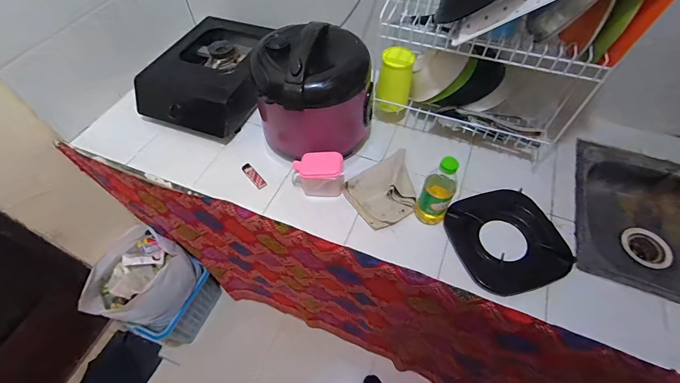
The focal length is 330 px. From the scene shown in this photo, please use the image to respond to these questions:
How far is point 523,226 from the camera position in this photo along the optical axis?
0.66 meters

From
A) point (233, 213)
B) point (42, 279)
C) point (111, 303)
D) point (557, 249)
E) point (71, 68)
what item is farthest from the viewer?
point (42, 279)

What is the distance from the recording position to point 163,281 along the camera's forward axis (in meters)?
1.01

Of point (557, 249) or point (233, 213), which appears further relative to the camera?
point (233, 213)

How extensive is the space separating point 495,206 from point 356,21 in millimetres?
588

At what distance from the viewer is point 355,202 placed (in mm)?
727

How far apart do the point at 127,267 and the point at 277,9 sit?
0.96 metres

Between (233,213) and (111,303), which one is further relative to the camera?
(111,303)

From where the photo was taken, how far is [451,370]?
1.00 metres

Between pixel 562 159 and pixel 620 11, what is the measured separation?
34.1 cm

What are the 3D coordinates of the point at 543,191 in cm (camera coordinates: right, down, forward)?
(45.6, -0.1, 73.2)

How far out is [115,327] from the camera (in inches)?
49.58

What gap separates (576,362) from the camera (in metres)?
0.62

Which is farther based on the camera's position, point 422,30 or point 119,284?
point 119,284

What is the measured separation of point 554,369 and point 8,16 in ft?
4.53

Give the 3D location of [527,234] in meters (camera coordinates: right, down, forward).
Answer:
(0.374, 0.086, 0.651)

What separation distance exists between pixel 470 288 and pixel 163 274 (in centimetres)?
88.9

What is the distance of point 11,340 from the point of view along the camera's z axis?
3.517 feet

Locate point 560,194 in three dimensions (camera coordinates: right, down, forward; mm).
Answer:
(484, 7, 717)

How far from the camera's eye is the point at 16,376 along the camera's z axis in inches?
42.21

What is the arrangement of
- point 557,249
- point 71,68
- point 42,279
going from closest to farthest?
point 557,249 < point 71,68 < point 42,279

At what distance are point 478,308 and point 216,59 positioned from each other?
0.89 meters

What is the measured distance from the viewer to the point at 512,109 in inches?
31.91
